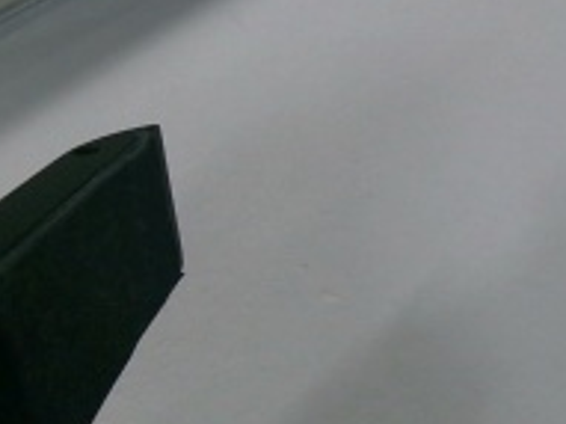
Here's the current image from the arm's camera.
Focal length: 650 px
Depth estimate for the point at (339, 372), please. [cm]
14.7

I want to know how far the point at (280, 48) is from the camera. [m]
0.200

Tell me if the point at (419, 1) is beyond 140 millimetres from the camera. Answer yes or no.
yes

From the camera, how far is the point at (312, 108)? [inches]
7.3

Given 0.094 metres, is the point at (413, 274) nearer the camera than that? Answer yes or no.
no

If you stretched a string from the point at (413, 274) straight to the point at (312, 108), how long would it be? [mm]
59

